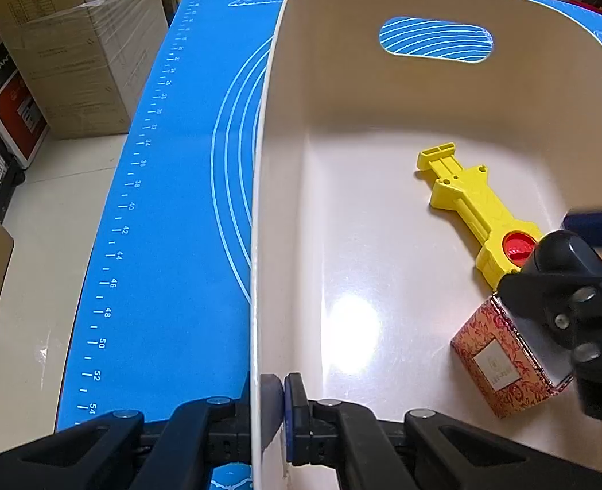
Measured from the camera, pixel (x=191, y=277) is 24.6 cm away.
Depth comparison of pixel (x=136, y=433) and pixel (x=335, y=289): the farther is pixel (x=335, y=289).
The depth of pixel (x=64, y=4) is 64.5 cm.
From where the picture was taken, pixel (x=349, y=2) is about 23.5 cm away.
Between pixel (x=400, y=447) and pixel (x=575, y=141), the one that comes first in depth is pixel (x=400, y=447).
